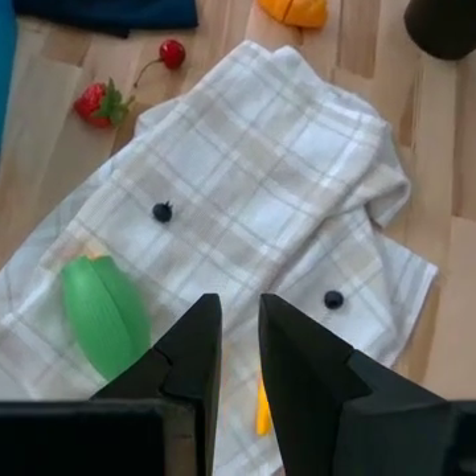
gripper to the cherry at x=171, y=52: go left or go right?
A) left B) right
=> A
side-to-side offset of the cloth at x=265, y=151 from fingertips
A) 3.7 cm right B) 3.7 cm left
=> A
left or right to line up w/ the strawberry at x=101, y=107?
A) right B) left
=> B
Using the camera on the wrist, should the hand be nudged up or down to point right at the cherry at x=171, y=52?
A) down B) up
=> B
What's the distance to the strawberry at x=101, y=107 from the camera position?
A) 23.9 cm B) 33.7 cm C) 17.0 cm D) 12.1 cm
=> B
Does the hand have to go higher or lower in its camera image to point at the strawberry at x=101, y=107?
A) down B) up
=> B
